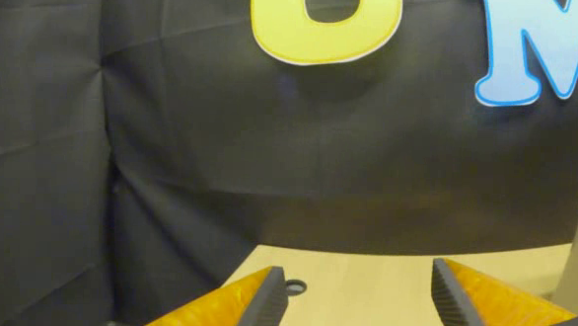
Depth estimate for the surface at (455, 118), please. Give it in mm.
Estimated at 509 mm.

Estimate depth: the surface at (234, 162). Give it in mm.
It's roughly 708 mm from the lens.

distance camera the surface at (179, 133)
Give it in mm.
About 746 mm.

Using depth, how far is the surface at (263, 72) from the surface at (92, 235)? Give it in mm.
Best guess: 657 mm.

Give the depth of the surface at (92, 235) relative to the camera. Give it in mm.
The camera is 714 mm from the surface at (92, 235).

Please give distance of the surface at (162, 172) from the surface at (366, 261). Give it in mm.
Roughly 567 mm in a straight line.

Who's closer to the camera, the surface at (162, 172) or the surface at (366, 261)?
The nearer one is the surface at (366, 261).

